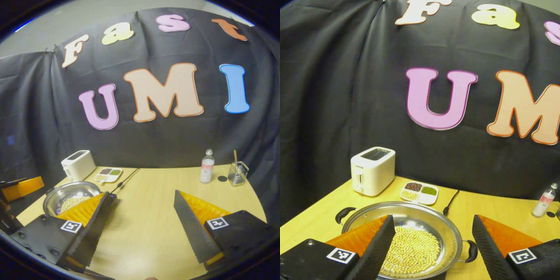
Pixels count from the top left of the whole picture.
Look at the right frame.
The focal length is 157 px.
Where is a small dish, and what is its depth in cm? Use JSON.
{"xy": [420, 192], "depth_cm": 62.6}
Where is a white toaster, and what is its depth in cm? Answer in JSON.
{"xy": [372, 169], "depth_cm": 52.0}
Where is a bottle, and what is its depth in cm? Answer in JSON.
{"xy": [544, 200], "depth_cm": 49.0}
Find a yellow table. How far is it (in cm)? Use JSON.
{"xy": [503, 205], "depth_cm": 61.7}
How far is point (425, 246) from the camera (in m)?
0.319
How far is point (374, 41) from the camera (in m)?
0.574
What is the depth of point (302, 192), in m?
0.604
